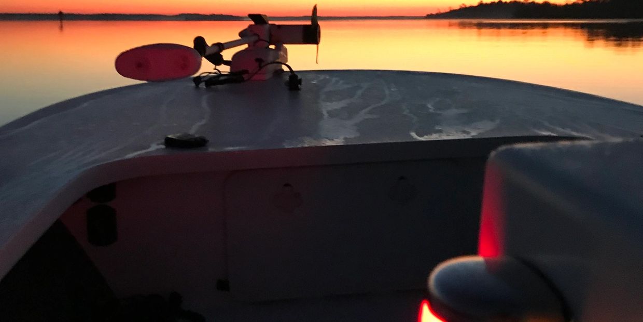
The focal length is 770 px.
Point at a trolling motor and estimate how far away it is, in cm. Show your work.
Location: (240, 63)
Endpoints: (117, 71), (319, 40)
Apparent size = sqrt((319 - 117)^2 + (71 - 40)^2) = 204 px
Real size ≈ 72.0 cm
Distance = focal length * real size / apparent size = 770 * 72.0 / 204 = 271.8 cm
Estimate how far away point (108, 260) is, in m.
1.97
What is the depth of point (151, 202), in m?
1.94
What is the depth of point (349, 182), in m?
1.97
